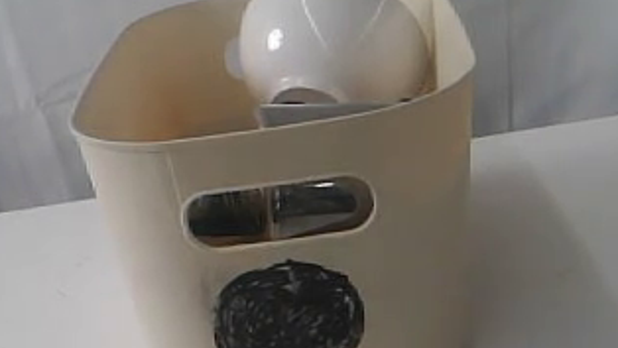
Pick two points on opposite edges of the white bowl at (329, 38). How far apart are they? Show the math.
Actual size ≈ 10.2 cm
Edge pixels: (241, 37), (424, 37)
Apparent size = 424 - 241 = 183 px
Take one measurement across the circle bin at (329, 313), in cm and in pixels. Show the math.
Actual size ≈ 15.5 cm
Edge pixels: (108, 224), (468, 169)
Apparent size = sqrt((468 - 108)^2 + (224 - 169)^2) = 364 px
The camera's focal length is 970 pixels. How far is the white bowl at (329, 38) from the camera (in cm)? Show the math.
Depth = focal length * actual size / apparent size = 970 * 10.2 / 183 = 54.1 cm
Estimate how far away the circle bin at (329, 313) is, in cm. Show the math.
Depth = focal length * actual size / apparent size = 970 * 15.5 / 364 = 41.3 cm
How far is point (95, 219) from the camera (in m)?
0.703
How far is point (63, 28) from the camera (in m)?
0.739
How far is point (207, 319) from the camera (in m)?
0.427
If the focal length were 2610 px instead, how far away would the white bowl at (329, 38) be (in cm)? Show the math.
Depth = focal length * actual size / apparent size = 2610 * 10.2 / 183 = 145.5 cm
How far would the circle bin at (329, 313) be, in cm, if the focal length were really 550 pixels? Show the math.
Depth = focal length * actual size / apparent size = 550 * 15.5 / 364 = 23.4 cm
